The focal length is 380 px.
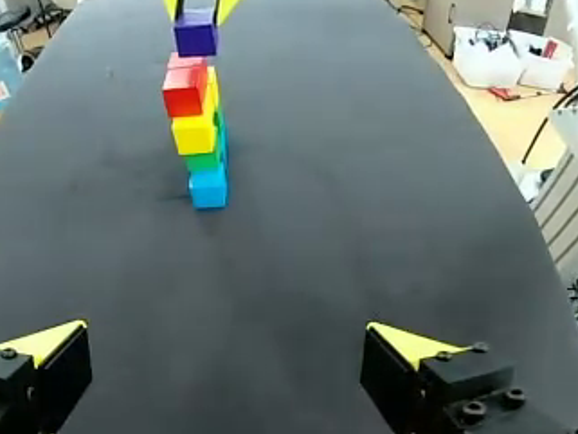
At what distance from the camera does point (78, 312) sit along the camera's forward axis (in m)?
0.288

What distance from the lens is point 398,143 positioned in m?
0.422

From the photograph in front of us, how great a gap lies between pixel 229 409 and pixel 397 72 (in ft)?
1.566

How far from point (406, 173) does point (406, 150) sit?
37 mm

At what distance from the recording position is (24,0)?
83.01 inches

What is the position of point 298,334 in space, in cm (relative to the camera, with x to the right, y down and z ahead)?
(0.9, 9.3, 29.2)

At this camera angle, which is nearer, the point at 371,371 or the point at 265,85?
the point at 371,371

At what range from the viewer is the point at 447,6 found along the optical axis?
1809 millimetres

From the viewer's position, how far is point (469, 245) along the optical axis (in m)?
0.343

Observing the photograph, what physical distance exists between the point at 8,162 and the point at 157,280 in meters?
0.285

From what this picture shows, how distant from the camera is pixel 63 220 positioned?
34.4 cm

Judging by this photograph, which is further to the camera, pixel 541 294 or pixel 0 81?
pixel 0 81

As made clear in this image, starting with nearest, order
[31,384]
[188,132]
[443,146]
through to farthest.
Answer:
[31,384]
[188,132]
[443,146]

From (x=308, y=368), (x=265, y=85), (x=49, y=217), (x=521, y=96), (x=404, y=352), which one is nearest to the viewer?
(x=404, y=352)

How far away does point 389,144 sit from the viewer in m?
0.420

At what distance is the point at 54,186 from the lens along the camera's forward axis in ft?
1.210

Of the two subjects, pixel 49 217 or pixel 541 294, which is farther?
pixel 49 217

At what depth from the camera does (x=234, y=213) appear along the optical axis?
358 millimetres

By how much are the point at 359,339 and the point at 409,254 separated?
95 millimetres

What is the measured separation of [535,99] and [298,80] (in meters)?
2.064

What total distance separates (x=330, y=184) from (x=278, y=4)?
0.455 metres

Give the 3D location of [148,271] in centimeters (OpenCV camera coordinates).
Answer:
(-12.3, 4.9, 31.8)

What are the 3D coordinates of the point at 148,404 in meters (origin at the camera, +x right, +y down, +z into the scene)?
(-0.101, 0.145, 0.250)
